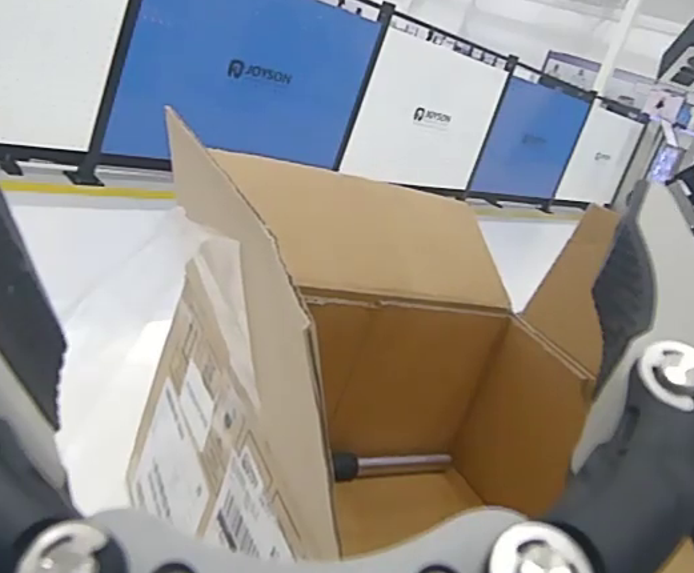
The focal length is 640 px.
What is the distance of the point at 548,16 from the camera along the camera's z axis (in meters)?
8.805

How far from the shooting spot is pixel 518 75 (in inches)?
168.31

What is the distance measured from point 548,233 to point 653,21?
522.3 centimetres

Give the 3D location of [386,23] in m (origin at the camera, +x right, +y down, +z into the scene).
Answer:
(0.230, -1.404, 3.269)

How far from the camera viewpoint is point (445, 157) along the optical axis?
4205 millimetres

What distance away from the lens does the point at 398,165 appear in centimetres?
394.0

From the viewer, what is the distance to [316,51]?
3.058m

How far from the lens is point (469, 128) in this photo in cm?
421.2

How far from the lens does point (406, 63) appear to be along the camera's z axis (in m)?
3.516

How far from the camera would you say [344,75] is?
10.738ft

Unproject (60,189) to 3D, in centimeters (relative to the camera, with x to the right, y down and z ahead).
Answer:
(-113.0, -36.6, 243.2)

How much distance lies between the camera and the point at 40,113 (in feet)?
7.746

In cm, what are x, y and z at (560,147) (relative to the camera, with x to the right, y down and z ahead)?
(172.9, -111.2, 513.8)
